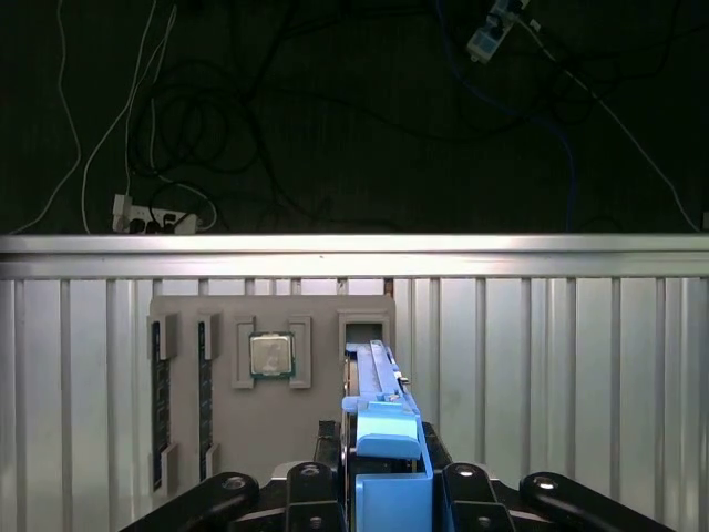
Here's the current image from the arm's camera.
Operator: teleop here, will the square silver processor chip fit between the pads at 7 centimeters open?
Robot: Yes
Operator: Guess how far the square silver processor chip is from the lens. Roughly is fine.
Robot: 36 centimeters
